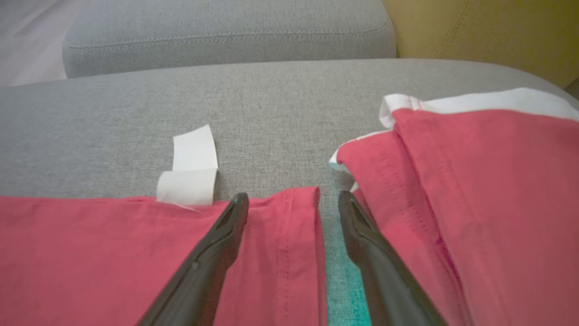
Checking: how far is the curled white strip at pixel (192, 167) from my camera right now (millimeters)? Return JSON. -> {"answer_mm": 127}
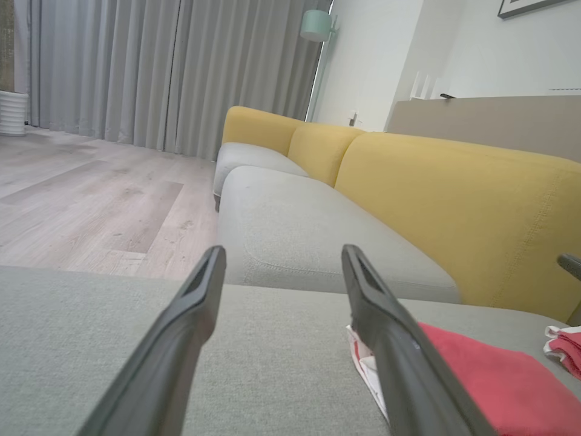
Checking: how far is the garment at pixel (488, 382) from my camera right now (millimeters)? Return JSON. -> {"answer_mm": 251}
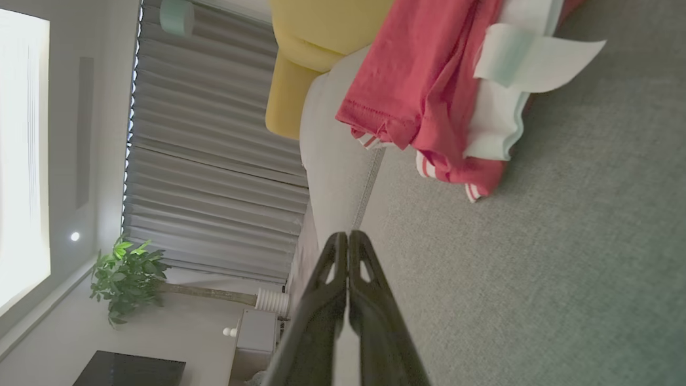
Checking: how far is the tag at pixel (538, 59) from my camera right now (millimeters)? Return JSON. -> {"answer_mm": 143}
